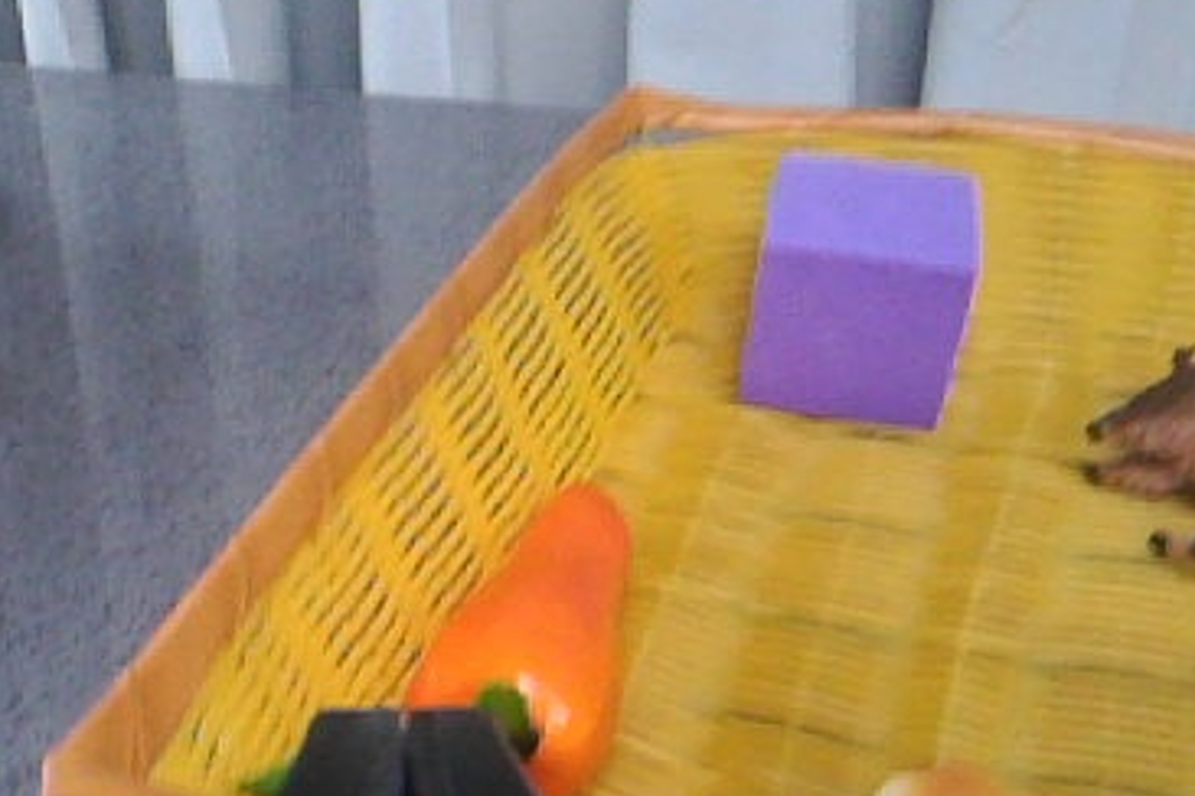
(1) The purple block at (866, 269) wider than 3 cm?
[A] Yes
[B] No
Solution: A
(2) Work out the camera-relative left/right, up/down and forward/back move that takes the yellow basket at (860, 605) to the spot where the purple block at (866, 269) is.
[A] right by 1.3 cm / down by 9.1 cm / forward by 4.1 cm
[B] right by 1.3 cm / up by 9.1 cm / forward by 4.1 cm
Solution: B
